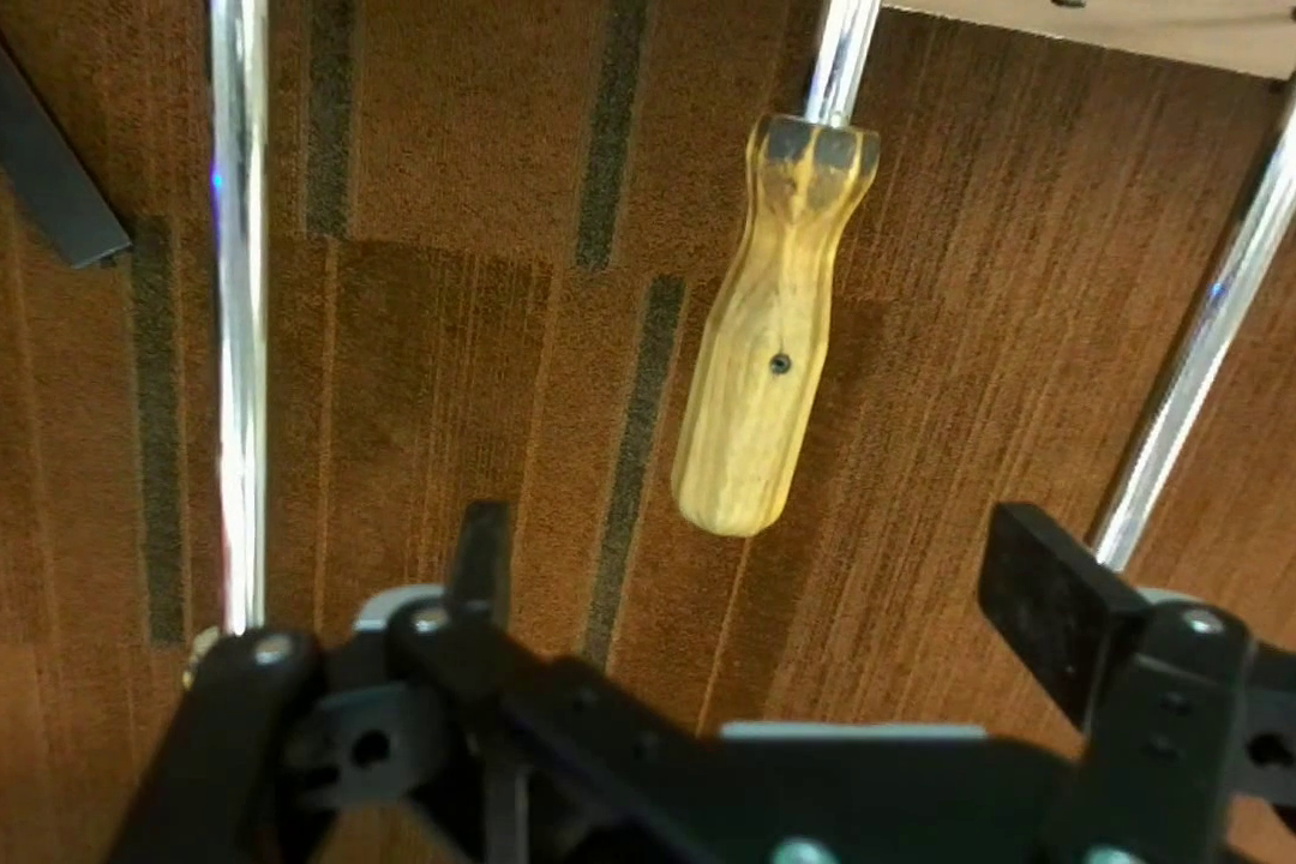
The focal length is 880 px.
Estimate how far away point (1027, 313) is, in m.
1.21
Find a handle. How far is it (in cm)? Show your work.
Position in the image: (809, 160)
Endpoints: (721, 535), (819, 126)
Apparent span = sqrt((819 - 721)^2 + (535 - 126)^2) = 421 px
True span ≈ 11.4 cm
Distance = focal length * true span / apparent span = 880 * 11.4 / 421 = 23.8 cm
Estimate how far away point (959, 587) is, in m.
1.41
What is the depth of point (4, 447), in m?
1.08
